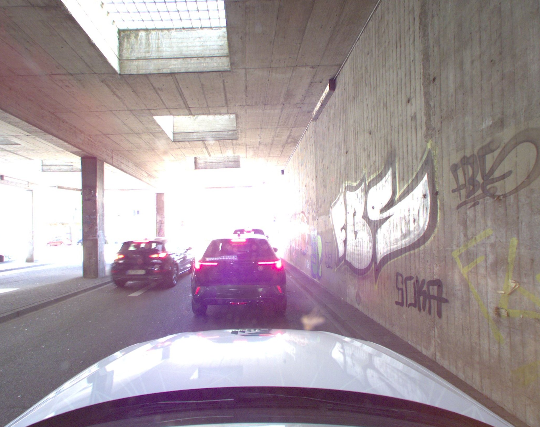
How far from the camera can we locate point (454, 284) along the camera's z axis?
2.64 meters

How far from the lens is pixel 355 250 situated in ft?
16.2

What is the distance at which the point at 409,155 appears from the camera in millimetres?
3395

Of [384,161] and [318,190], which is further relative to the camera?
[318,190]

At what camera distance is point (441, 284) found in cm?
281

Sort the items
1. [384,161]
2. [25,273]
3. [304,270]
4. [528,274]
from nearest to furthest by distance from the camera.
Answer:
1. [528,274]
2. [384,161]
3. [304,270]
4. [25,273]

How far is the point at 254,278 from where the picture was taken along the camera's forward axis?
436 centimetres

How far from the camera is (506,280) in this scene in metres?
2.16

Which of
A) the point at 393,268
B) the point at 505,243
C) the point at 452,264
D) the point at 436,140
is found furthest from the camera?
the point at 393,268

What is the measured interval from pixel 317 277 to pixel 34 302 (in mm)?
6938

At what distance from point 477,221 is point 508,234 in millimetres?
281

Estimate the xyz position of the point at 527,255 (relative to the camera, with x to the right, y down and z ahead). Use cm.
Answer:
(188, 32, 202)

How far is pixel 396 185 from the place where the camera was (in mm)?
3622

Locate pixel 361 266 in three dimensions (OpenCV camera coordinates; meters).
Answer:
(1.62, 0.96, 4.66)

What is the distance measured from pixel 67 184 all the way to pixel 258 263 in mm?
16837

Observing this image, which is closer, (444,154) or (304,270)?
(444,154)

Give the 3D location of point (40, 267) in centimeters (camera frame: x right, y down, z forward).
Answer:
(-1244, 290, 1244)

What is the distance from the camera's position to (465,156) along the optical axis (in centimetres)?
255

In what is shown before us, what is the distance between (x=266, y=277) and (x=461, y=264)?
2.79m

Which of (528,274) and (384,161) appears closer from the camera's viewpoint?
(528,274)

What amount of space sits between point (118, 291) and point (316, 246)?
568cm

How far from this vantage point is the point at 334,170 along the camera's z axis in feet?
19.7

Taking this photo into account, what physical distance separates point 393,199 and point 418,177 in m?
0.55
